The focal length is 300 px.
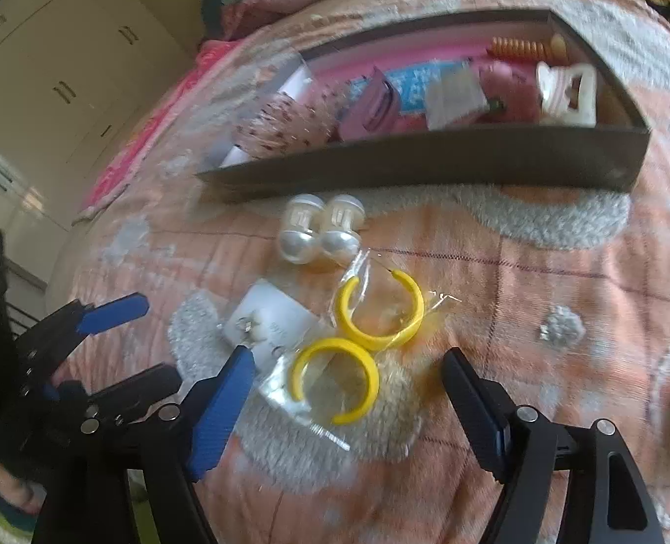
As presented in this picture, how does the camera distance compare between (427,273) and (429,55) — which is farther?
(429,55)

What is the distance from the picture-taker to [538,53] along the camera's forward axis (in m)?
0.156

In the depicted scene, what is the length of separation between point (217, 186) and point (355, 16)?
470 mm

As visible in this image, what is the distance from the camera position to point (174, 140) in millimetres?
485

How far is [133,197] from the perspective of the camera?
0.436 metres

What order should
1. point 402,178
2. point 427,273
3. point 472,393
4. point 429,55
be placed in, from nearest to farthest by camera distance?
point 472,393 → point 427,273 → point 402,178 → point 429,55

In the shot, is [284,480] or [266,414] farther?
[266,414]

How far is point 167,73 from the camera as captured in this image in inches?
76.76

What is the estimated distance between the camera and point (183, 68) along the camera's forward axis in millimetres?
2068

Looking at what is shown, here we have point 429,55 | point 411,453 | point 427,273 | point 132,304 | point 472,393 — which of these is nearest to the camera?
point 472,393

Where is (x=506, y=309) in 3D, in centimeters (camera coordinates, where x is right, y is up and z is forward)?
(7.1, -1.6, 11.0)

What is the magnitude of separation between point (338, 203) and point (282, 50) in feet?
1.703

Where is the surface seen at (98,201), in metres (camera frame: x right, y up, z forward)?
(-0.656, 0.193, 0.630)

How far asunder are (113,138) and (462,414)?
263.9 cm

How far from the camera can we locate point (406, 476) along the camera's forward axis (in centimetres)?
10.0

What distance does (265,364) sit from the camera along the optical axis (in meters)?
0.145

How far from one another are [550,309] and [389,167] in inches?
4.19

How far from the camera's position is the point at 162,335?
0.681 feet

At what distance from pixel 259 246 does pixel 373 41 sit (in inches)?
10.55

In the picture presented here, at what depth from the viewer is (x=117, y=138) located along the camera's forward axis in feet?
5.706

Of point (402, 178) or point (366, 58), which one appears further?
point (366, 58)

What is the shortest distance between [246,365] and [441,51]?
31.0 centimetres

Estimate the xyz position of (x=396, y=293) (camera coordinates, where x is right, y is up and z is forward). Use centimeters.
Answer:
(2.8, -1.0, 13.9)
